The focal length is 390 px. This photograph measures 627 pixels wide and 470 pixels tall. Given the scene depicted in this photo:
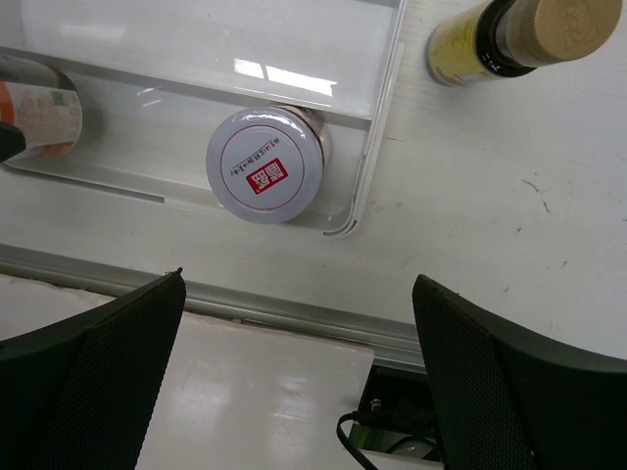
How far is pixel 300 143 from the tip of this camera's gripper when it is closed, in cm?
7.9

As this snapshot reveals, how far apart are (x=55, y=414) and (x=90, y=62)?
0.283 metres

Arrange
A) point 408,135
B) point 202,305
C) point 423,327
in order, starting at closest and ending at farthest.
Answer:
point 423,327
point 408,135
point 202,305

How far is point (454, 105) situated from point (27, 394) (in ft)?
0.947

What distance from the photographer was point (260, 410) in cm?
39.4

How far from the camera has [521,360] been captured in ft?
0.238

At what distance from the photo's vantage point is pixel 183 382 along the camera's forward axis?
38.7 cm

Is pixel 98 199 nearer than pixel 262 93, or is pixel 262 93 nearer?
pixel 262 93

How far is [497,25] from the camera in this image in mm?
156

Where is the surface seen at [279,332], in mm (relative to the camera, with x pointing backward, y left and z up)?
(-360, 32, -86)

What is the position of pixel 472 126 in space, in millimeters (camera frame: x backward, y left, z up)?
(-282, -117, 84)

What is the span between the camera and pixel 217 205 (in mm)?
287

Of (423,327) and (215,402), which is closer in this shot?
(423,327)

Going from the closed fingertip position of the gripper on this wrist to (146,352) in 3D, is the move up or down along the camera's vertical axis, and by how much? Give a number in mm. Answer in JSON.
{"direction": "down", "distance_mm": 17}

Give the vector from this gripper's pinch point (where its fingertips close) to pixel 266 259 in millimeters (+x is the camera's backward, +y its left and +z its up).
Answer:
(-186, 34, 0)

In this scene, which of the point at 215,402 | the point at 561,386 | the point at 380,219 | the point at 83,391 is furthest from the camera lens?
the point at 215,402

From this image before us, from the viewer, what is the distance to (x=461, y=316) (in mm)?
101

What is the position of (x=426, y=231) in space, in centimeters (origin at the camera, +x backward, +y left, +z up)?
(-31.5, -9.3, 0.8)

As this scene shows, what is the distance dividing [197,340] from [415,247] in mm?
221

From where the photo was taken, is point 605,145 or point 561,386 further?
point 605,145

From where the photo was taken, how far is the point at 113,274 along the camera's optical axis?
1.162 feet

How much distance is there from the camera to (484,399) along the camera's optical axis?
0.287 ft

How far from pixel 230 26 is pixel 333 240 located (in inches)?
6.94

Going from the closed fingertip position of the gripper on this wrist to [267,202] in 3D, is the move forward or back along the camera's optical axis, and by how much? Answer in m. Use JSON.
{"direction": "forward", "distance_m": 0.056}

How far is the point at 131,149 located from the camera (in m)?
0.301

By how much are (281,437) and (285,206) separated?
304 mm

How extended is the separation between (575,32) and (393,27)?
152 millimetres
